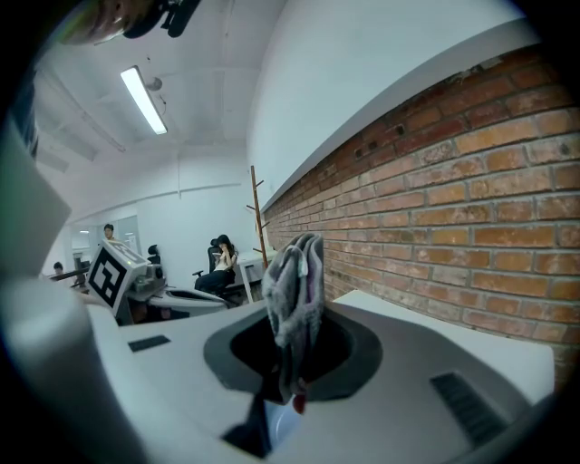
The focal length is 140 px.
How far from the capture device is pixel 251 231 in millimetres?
2709

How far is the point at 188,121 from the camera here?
170.7 cm

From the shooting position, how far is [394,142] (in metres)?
0.354

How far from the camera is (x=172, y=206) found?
2130 mm

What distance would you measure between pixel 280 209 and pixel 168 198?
239.1 cm

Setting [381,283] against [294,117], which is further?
[294,117]

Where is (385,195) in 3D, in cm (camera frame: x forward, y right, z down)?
(43.9, 33.7, -12.8)

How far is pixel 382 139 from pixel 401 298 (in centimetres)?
59.6

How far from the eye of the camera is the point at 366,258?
0.564 metres

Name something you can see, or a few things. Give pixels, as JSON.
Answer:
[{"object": "cloth", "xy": [295, 290]}]

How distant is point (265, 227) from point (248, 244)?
1.674ft

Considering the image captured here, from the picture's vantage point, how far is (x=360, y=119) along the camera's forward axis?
0.348 metres

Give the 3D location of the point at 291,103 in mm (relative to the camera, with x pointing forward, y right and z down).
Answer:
(643, -14, -755)

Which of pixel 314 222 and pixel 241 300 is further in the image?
pixel 241 300

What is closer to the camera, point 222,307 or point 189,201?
point 222,307

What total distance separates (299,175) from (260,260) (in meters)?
1.343

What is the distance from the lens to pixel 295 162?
741 millimetres

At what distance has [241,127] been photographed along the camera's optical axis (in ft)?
7.282
